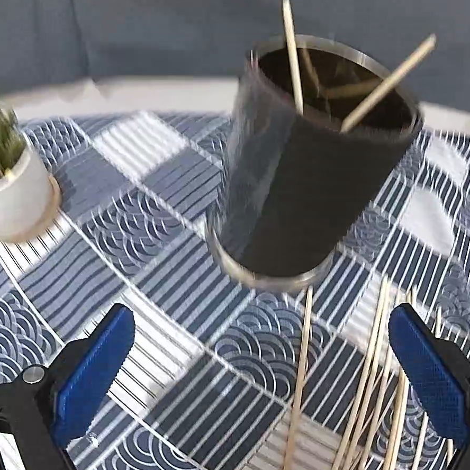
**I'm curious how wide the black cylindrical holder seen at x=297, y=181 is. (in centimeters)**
9.2 centimeters

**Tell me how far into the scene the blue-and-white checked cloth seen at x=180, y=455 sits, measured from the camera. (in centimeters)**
17.1 centimeters

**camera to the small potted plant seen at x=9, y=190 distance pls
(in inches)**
7.2 inches

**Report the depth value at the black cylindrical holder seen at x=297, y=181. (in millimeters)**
165 millimeters

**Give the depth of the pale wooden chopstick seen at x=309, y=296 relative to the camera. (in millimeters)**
263 millimeters

